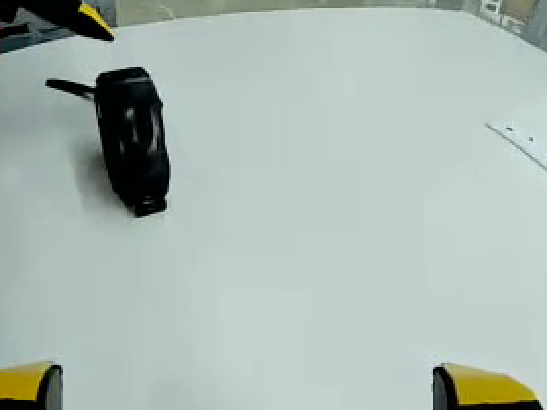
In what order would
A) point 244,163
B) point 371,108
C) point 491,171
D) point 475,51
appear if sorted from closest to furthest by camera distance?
point 244,163
point 491,171
point 371,108
point 475,51

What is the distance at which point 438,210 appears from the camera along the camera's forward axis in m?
0.34

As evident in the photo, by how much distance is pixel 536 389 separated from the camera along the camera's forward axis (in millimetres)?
217

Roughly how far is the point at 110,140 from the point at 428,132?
33.7 centimetres

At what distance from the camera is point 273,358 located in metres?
0.23

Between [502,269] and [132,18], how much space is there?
305.6 centimetres

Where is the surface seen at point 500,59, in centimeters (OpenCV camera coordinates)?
(47.0, -28.3, 71.9)

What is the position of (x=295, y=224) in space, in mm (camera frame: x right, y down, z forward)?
(16, 15, 310)

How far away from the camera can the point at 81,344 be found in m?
0.21

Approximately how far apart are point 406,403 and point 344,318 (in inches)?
2.67

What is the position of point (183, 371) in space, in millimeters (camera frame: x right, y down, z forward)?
(-48, 92, 212)

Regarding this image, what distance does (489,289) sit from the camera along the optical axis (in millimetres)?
281

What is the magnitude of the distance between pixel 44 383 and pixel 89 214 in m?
0.23

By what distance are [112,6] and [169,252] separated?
0.95m

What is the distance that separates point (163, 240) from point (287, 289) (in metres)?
0.09

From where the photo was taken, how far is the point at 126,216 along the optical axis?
0.29 meters

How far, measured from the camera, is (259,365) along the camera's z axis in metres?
0.22

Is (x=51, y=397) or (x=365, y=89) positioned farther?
(x=365, y=89)

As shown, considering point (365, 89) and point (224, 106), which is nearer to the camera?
point (224, 106)

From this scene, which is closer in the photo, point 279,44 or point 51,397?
point 51,397

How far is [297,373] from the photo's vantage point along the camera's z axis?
0.725ft

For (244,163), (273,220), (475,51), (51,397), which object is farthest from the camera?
(475,51)

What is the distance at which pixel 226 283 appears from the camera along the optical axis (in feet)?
0.86
